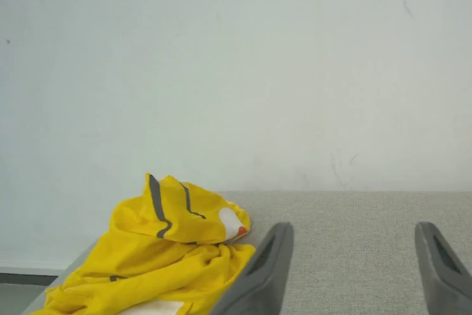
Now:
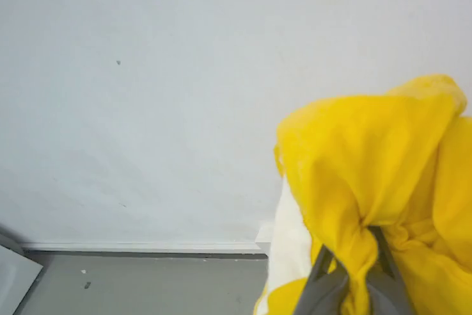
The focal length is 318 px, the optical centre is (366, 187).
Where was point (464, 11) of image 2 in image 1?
[252, 16]
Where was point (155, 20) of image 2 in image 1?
[23, 10]
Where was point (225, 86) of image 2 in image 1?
[74, 73]
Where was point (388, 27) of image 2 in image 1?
[202, 26]
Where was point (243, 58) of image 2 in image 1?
[92, 46]
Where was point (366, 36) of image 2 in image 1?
[187, 32]
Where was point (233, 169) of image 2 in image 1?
[76, 166]
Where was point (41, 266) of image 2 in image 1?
out of view
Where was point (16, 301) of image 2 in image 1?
out of view
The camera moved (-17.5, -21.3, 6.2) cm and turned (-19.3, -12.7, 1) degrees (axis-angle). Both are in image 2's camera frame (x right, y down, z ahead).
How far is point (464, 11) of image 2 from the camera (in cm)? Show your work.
Same point in image 1: (252, 16)
Lens distortion: small
With the camera's turn undone = (252, 16) rotated by (19.3, 12.7, -1) degrees = (302, -139)
Shift in x = 302 - 464 = -162 px
Pixels from centre = 302 - 366 = -64 px
Depth = (focal length × move right - pixels from centre × move ahead) / shift = (318 × (-17.5) - (-64) × 6.2) / (-162) = (-5565 - (-396.8)) / (-162) = -5168.2 / (-162) = 31.9 cm
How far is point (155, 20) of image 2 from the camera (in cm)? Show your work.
Same point in image 1: (23, 10)
Lens distortion: too large to triangulate
Estimated depth ≈ 37.8 cm
